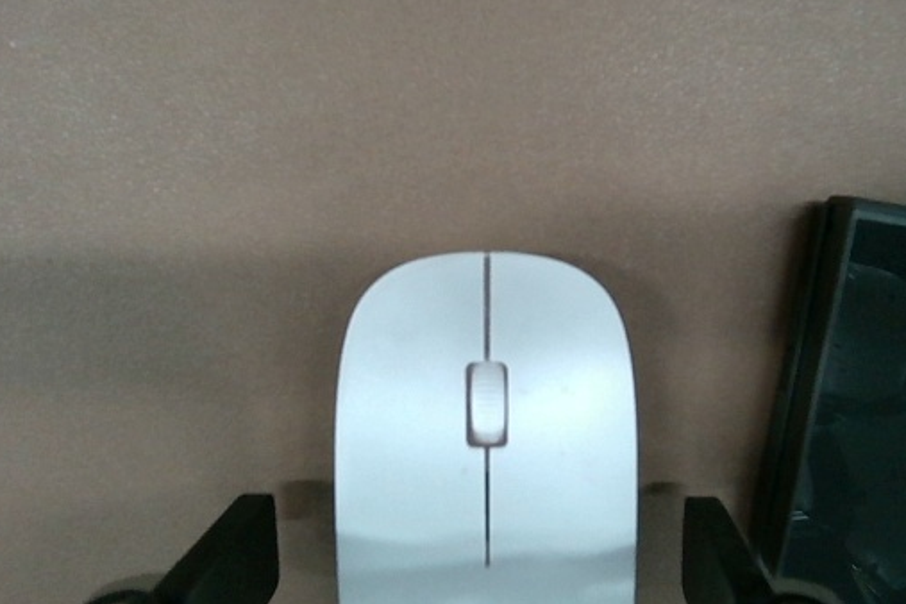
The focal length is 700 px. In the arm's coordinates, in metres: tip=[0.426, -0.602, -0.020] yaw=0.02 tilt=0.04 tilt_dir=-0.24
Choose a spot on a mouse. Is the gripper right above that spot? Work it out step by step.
Mouse: pixel (485, 483)
Going straight down, the gripper lands at: (480, 537)
Gap right in the image ~ 0.003 m
Gap up in the image ~ 0.028 m
Image right, in the arm's axes = (cos(yaw), sin(yaw)) = (cos(0.02), sin(0.02)) = (1.000, 0.020)
Image up, in the arm's axes = (-sin(yaw), cos(yaw)) = (-0.020, 1.000)
Move = gap right * image right + gap up * image up = 0.003 * (1.000, 0.020) + 0.028 * (-0.020, 1.000) = (0.002, 0.028) m
Goal = tip + move = (0.426, -0.602) + (0.002, 0.028) = (0.428, -0.574) m
Length of the move = sqrt(0.002**2 + 0.028**2) = 0.028 m
Lined up (within 0.02 m)? 0.028 >= 0.02, so no
